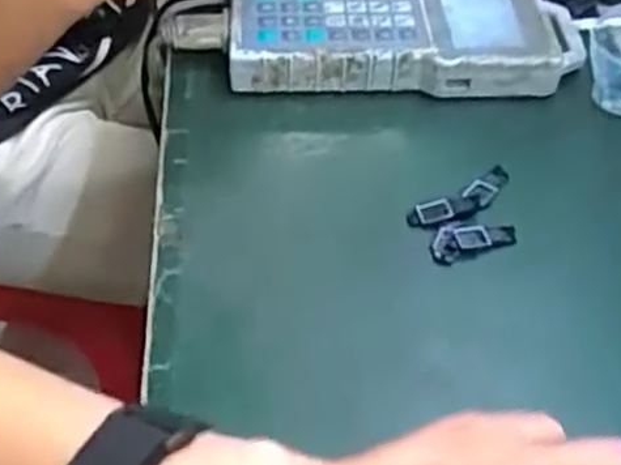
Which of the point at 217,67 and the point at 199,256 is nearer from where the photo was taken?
the point at 199,256

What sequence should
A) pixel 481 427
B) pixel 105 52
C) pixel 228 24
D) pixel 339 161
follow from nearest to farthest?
pixel 481 427
pixel 339 161
pixel 228 24
pixel 105 52

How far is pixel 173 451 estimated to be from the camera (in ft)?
0.857

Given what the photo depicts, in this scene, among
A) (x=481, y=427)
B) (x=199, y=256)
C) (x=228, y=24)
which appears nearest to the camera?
(x=481, y=427)

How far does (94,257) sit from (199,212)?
0.814 feet

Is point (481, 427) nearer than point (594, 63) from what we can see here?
Yes

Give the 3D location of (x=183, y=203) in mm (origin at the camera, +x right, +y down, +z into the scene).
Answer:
(-69, -16, 477)

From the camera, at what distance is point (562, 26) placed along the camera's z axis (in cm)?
58.8

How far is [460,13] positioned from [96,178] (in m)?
0.315

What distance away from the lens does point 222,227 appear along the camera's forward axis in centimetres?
46.4

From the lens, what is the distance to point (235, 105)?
540 mm

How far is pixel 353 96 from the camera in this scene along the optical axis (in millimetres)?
547

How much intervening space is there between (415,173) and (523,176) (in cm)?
6.2

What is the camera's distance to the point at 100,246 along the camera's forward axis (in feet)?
2.255

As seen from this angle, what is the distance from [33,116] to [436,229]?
1.295 feet

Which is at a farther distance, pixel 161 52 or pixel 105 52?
pixel 105 52

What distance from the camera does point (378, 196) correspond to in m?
0.485

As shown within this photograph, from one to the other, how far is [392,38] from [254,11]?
9.1 cm

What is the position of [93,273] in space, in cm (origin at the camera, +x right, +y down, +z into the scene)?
(-17.4, 3.3, 69.9)

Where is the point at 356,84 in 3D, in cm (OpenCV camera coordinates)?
(2.8, -9.2, 54.3)

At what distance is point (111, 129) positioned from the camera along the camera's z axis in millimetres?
721

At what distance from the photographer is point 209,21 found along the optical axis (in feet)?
1.824

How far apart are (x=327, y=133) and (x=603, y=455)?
286mm
